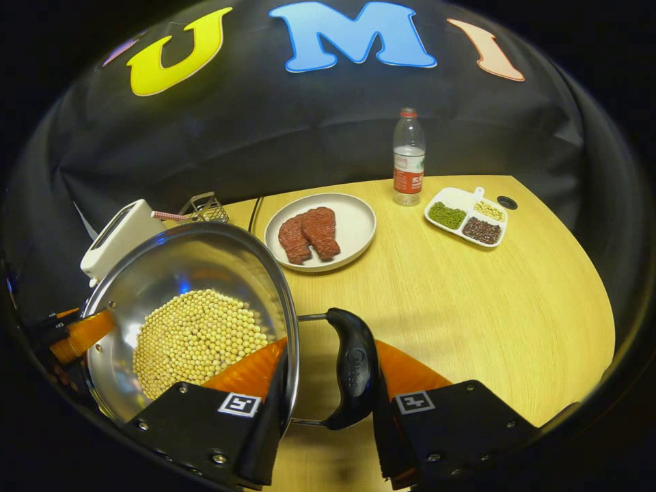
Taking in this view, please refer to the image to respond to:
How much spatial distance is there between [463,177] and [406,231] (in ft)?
1.025

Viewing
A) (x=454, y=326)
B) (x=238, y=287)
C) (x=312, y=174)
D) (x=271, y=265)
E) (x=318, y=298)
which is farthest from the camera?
(x=312, y=174)

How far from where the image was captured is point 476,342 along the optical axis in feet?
0.681

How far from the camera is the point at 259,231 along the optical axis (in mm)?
457

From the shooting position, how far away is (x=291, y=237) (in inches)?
15.44

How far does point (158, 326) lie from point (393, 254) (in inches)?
14.16

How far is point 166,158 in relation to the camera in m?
0.426

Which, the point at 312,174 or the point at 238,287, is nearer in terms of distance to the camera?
the point at 238,287

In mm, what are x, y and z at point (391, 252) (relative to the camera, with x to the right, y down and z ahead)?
(107, 12, 357)

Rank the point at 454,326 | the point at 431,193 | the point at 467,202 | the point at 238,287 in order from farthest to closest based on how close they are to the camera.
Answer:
the point at 431,193, the point at 467,202, the point at 454,326, the point at 238,287

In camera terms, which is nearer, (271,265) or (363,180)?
(271,265)

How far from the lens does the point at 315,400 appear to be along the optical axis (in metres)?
0.197

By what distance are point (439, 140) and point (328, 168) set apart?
0.302 meters

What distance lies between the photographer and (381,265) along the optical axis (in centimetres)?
34.2

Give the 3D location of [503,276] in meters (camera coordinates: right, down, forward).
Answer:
(0.283, 0.053, 0.263)

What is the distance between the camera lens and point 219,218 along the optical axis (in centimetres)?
48.2

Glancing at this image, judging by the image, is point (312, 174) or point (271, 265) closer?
point (271, 265)

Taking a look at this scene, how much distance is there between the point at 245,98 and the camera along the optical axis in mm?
358

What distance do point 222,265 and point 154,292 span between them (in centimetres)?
11.0

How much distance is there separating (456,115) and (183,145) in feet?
2.268

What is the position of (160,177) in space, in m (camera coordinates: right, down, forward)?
(-0.477, -0.229, 0.461)

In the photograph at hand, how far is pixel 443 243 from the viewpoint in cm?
34.5

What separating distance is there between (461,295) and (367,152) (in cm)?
41.3
